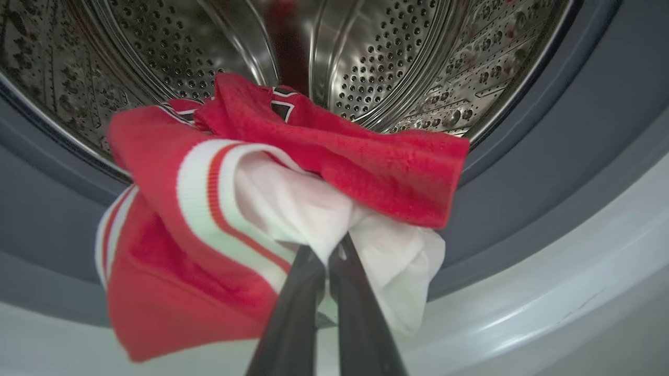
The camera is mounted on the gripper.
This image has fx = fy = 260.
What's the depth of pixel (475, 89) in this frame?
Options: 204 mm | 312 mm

312 mm

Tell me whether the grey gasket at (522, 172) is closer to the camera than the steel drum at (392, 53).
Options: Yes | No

Yes

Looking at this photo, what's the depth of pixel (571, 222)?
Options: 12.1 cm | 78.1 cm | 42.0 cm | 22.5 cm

12.1 cm

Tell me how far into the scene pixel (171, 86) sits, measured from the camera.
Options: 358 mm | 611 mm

358 mm

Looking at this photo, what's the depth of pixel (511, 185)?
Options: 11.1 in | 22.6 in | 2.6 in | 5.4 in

5.4 in

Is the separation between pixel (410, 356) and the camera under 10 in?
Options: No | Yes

Yes

